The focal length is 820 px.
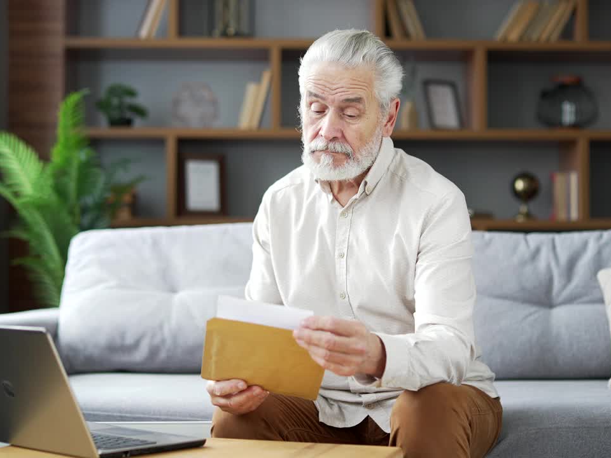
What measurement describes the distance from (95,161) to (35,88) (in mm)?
484

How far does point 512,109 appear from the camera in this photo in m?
3.97

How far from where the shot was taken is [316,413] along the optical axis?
4.91ft

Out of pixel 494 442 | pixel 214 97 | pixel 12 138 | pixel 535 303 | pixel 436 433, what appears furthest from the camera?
pixel 214 97

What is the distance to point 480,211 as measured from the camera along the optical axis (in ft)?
12.8

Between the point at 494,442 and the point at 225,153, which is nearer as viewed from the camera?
the point at 494,442

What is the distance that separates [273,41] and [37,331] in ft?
9.39

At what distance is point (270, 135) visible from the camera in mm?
3693

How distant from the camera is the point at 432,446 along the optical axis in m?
1.22

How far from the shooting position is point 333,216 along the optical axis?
1.56 meters

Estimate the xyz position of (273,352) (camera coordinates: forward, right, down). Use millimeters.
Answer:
(1143, -44, 171)

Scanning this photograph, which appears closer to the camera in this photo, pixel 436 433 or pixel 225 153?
pixel 436 433

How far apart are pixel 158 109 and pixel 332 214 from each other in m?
2.60

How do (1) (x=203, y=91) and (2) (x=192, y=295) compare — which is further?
(1) (x=203, y=91)

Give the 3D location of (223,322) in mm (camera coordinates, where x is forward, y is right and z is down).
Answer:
(1110, -110, 125)

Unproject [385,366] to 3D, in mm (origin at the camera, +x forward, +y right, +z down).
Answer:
(1176, 114, 195)

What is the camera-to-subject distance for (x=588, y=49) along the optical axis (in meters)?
3.70

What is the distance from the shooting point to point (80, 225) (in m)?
3.43

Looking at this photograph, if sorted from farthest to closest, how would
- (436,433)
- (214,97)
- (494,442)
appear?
(214,97) → (494,442) → (436,433)

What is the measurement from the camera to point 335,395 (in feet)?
4.86

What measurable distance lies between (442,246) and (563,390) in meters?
0.67

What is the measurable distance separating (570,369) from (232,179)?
2.26m

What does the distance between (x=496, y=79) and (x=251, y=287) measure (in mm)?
2710
